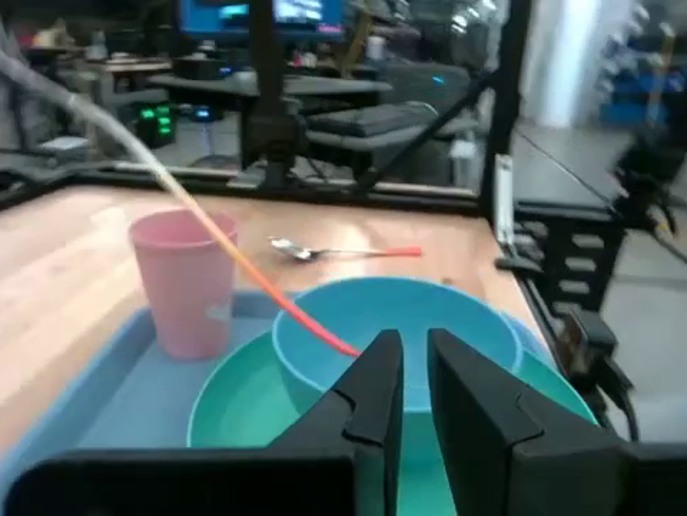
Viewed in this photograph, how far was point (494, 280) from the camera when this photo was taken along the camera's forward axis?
554 millimetres

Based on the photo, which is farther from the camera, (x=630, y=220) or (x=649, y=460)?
(x=630, y=220)

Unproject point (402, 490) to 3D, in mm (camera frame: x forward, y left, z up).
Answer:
(256, -34, -131)

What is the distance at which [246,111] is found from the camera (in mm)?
1168

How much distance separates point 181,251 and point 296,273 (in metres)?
0.223

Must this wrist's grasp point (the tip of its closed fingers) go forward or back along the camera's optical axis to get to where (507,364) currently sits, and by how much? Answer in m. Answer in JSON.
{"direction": "forward", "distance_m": 0.152}

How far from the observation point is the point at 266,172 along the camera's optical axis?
0.788m

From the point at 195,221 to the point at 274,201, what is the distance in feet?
1.301

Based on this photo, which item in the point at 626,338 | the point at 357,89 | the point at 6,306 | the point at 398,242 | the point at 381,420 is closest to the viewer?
the point at 381,420

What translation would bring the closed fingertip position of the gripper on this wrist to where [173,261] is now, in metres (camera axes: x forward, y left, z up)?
(0.219, 0.133, 0.018)

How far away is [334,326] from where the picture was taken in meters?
0.328

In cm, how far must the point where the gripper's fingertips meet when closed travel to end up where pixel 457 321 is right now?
21.5

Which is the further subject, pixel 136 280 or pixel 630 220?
pixel 630 220

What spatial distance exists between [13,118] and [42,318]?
14.847 ft

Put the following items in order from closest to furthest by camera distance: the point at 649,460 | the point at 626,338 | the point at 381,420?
the point at 649,460, the point at 381,420, the point at 626,338

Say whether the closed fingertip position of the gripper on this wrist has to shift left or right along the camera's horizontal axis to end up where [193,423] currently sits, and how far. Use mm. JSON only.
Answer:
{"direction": "left", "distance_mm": 101}

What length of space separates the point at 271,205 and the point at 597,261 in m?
0.545

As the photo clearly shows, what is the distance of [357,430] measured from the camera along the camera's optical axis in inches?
2.42

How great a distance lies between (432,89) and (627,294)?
1.472 meters

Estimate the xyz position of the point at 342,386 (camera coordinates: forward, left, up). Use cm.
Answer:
(7.6, 0.0, -2.1)

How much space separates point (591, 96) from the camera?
4.623 meters

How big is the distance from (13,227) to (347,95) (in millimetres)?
939

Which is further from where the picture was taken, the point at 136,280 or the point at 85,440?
the point at 136,280

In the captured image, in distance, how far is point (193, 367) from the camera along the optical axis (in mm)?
365

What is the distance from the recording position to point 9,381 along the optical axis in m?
0.341

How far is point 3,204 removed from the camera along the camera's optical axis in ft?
2.202

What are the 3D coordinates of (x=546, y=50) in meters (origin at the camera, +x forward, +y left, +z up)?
(4.710, -2.108, 2.152)
